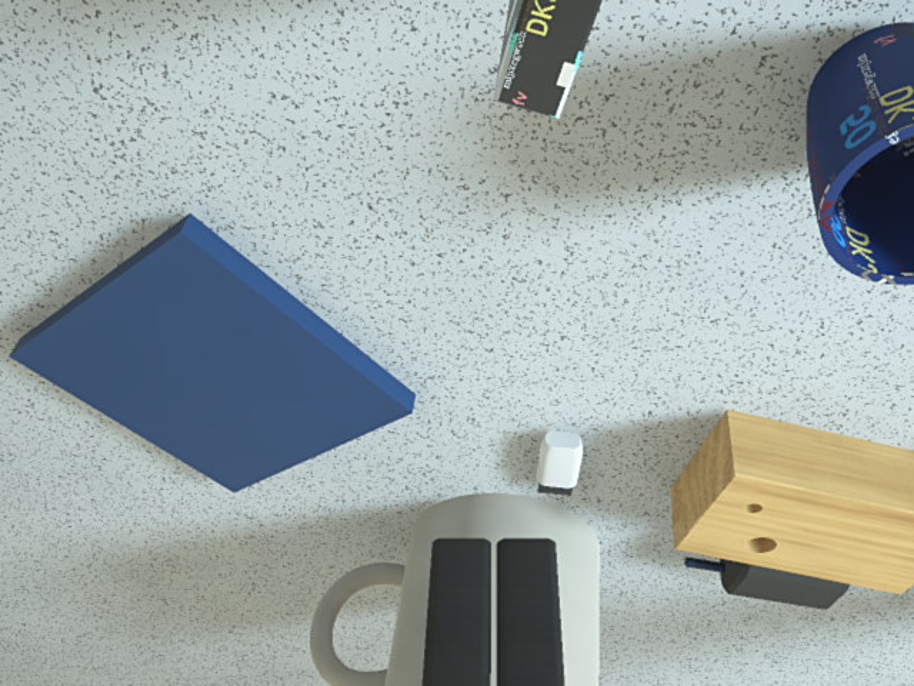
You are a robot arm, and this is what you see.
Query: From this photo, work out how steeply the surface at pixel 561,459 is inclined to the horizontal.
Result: 3 deg
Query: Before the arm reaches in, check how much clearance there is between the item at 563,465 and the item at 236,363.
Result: 5.2 cm
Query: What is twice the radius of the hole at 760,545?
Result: 1.2 cm
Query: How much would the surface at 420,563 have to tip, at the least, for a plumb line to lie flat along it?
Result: 0 deg
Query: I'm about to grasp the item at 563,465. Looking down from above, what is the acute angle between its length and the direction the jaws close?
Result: 88 deg
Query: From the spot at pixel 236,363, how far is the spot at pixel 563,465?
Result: 12.9 cm
